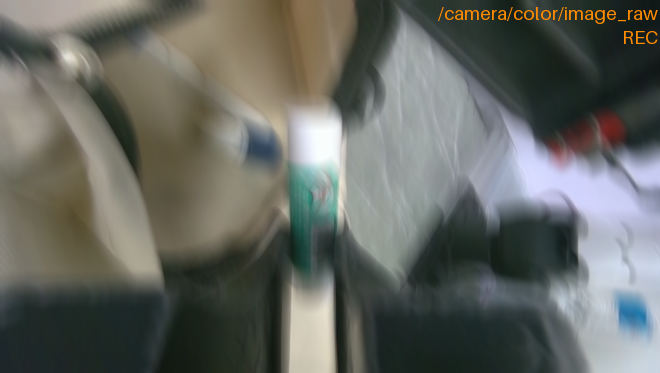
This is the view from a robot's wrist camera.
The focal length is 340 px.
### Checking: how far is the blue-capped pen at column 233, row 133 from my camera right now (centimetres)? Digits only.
21.1

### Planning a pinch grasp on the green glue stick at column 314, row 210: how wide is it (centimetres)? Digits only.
1.9

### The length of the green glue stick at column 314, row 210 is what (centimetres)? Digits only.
7.7

